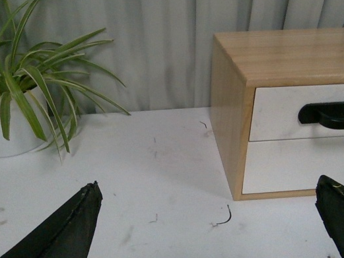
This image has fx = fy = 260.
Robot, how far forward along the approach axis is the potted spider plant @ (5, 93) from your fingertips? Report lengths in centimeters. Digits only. 31.8
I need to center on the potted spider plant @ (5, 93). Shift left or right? left
